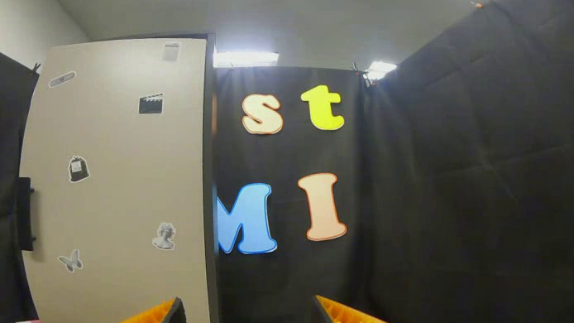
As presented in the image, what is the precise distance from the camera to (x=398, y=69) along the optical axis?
0.965 metres

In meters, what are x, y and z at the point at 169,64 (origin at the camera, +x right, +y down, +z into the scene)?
(-0.203, -0.205, 0.409)

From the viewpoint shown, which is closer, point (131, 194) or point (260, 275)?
point (131, 194)

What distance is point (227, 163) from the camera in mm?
939

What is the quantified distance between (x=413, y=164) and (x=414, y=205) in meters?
0.157

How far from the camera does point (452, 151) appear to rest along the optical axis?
0.695 m

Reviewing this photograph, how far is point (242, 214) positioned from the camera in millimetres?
871

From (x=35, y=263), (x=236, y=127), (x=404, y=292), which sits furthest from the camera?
(x=236, y=127)

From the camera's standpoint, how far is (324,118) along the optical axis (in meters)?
1.086

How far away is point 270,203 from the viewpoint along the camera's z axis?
90.6 centimetres

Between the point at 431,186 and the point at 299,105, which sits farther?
the point at 299,105

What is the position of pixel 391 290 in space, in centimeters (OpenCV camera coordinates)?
(37.9, 48.1, 74.9)

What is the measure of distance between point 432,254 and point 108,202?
83.3 cm

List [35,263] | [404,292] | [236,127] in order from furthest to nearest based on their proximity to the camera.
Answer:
[236,127], [404,292], [35,263]

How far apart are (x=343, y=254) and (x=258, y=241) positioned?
0.310 meters

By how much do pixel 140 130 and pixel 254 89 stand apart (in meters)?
0.809

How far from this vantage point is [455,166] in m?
0.677

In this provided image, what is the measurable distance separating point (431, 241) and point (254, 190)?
2.063 ft

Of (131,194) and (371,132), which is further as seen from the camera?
(371,132)

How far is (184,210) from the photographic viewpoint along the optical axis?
36.8cm

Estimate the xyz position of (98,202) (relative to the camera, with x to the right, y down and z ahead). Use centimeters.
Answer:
(-28.0, 6.5, 31.4)

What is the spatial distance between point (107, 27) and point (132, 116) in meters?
2.398

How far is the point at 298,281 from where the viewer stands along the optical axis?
0.812 m
